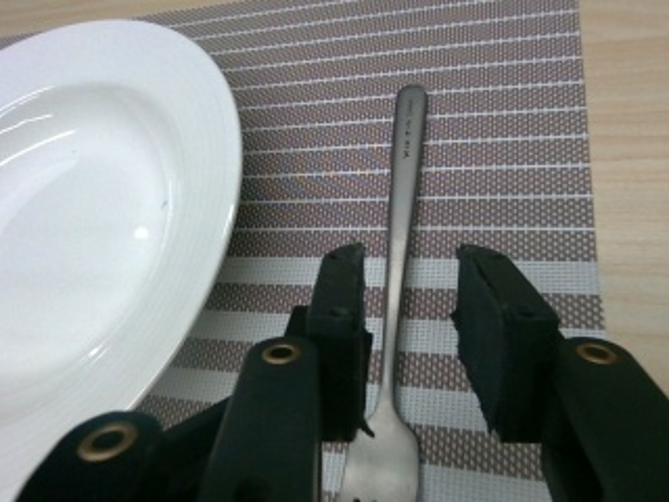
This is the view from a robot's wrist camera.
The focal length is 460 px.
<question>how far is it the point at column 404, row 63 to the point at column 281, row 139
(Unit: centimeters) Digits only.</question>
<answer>6.5</answer>
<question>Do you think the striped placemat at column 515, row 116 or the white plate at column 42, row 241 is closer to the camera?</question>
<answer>striped placemat</answer>
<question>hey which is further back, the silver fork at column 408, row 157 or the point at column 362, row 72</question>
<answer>point at column 362, row 72</answer>
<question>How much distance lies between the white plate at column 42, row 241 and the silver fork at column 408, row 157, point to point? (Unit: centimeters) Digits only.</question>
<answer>16.8</answer>
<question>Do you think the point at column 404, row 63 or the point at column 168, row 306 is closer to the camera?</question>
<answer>point at column 168, row 306</answer>
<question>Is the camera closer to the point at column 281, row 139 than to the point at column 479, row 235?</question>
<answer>no</answer>
